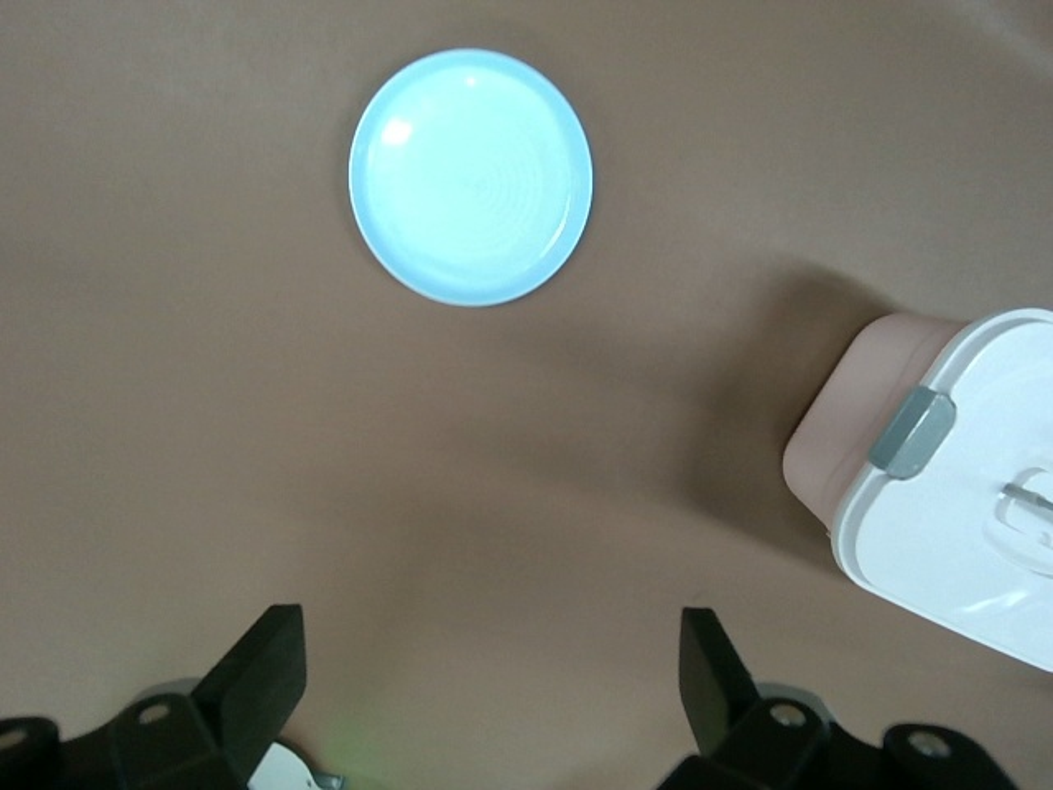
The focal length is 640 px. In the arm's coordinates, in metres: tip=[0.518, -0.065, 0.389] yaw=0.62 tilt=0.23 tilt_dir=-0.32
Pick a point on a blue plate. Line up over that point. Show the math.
Blue plate: pixel (469, 168)
Where the gripper would land: (456, 352)
Gap right in the picture ≈ 0.018 m
Gap up in the picture ≈ 0.147 m
Picture right, in the arm's axes = (cos(yaw), sin(yaw)) = (cos(0.62), sin(0.62)) = (0.814, 0.581)
Picture up, in the arm's axes = (-sin(yaw), cos(yaw)) = (-0.581, 0.814)
Move = gap right × picture right + gap up × picture up = 0.018 × (0.814, 0.581) + 0.147 × (-0.581, 0.814) = (-0.071, 0.130) m
Target = tip + move = (0.518, -0.065) + (-0.071, 0.130) = (0.447, 0.065) m
Length of the move = √((-0.071)² + 0.130²) = 0.148 m
Lined up before moving (within 0.02 m)? 0.148 ≥ 0.02, so no
